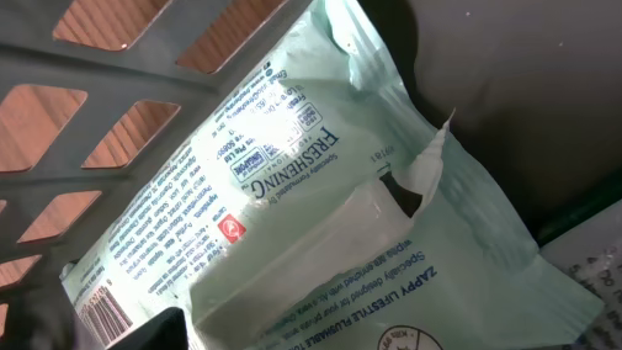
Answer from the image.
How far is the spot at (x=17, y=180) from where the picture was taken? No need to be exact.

0.08 m

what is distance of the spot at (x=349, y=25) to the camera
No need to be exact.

0.08 m

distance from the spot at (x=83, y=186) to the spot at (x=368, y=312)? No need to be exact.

0.08 m

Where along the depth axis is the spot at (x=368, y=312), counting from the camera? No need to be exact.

0.08 m

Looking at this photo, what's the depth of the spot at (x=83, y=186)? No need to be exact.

0.10 m

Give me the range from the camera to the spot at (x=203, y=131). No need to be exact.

0.10 m

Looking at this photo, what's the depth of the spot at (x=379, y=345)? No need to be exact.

0.08 m

